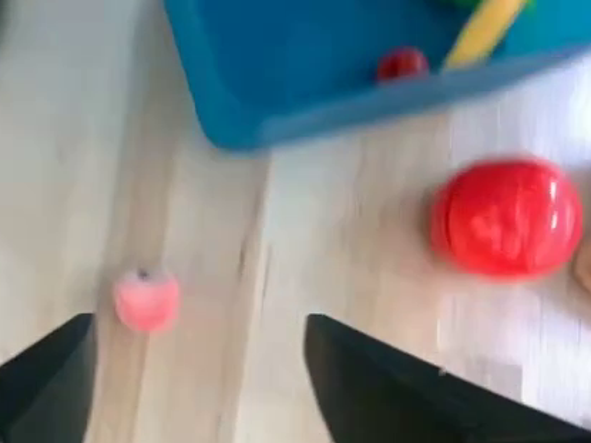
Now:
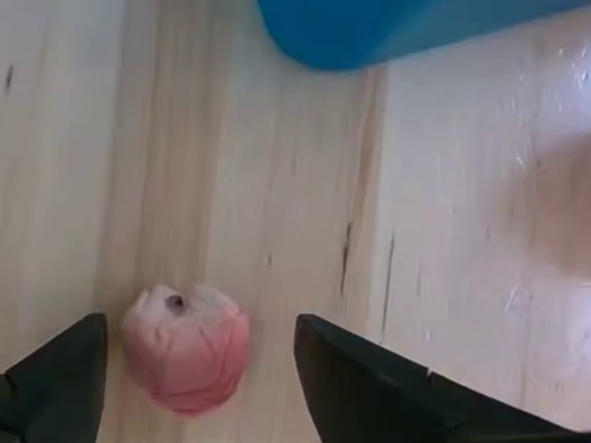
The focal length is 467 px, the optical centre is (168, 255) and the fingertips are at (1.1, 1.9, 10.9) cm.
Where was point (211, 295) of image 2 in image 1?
[162, 272]
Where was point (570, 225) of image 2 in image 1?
[376, 246]
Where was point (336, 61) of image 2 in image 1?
[237, 142]
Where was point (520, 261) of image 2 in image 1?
[346, 268]
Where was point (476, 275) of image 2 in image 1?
[319, 274]
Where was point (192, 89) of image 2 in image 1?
[159, 162]
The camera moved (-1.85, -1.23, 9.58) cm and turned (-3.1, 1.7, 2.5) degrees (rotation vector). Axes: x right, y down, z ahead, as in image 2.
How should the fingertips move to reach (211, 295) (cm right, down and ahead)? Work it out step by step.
Same point in image 1: (162, 272)
Lens distortion: small
Corrected for the turn = (162, 272) rotated by (3.1, -1.7, -2.5) degrees = (148, 247)
Parallax in x = 148 - 211 = -63 px
Pixels from centre = 148 - 168 = -20 px
Depth = (focal length * move right - pixels from centre * move ahead) / parallax = (467 * (-1.85) - (-20) * 9.58) / (-63) = (-863.95 - (-191.6)) / (-63) = -672.35 / (-63) = 10.7 cm
Right of the camera = (x - centre x) * depth / focal length = (211 - 168) * 10.7 / 467 = 1.0 cm
Down from the camera = (y - centre y) * depth / focal length = (295 - 255) * 10.7 / 467 = 0.9 cm
From the fingertips = (right, down, depth) - fingertips = (1.0, 0.9, 10.7) - (1.1, 1.9, 10.9) = (-0.1, -1.0, -0.2) cm
Would closing now pinch that exact spot? yes
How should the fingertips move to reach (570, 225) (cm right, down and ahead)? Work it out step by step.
Same point in image 1: (376, 246)
Lens distortion: small
Corrected for the turn = (376, 246) rotated by (3.1, -1.7, -2.5) degrees = (359, 212)
Parallax in x = 359 - 570 = -211 px
Pixels from centre = 359 - 168 = 191 px
Depth = (focal length * move right - pixels from centre * move ahead) / parallax = (467 * (-1.85) - 191 * 9.58) / (-211) = (-863.95 - 1829.78) / (-211) = -2693.73 / (-211) = 12.8 cm
Right of the camera ≈ 11.2 cm
Down from the camera ≈ -0.8 cm
From the fingertips = (right, down, depth) - fingertips = (11.2, -0.8, 12.8) - (1.1, 1.9, 10.9) = (10.1, -2.7, 1.9) cm
Would closing now pinch that exact spot? no
